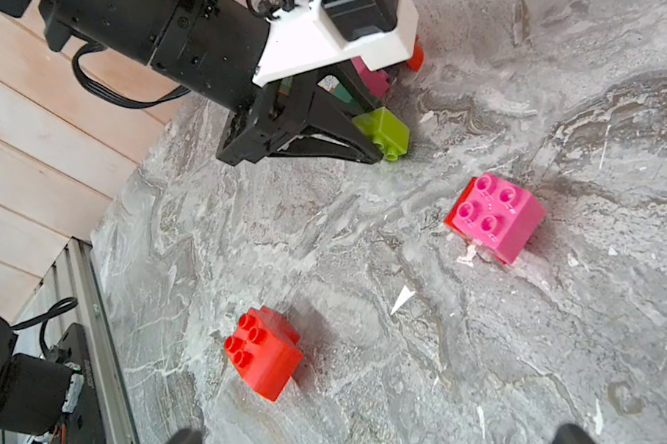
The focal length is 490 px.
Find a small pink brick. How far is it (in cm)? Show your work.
Location: (499, 213)
Edges: (465, 193), (529, 236)
Size in pixels = sqrt((529 - 465)**2 + (236 - 193)**2) = 77 px
True size ~ 3.9 cm
Depth = focal length * true size / size in pixels = 490 * 3.9 / 77 = 24.8 cm
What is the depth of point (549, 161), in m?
0.289
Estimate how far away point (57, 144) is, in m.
0.692
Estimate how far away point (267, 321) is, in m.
0.328
